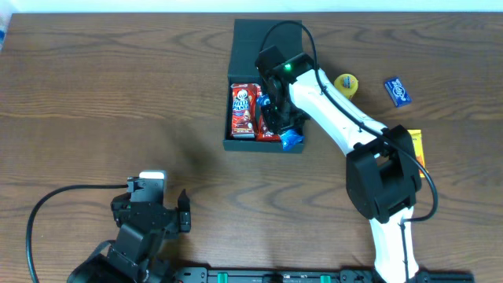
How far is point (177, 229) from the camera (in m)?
0.635
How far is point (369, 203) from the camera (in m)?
0.511
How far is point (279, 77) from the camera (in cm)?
63.5
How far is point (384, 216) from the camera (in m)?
0.534
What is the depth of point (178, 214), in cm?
62.2
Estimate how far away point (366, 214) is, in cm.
54.3
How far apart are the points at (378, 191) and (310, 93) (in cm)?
18.9
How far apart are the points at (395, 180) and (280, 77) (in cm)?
25.6
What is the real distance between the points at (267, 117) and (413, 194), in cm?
35.6
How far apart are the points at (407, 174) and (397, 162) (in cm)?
3.5
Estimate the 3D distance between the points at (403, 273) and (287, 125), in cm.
36.6
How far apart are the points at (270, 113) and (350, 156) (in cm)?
32.9
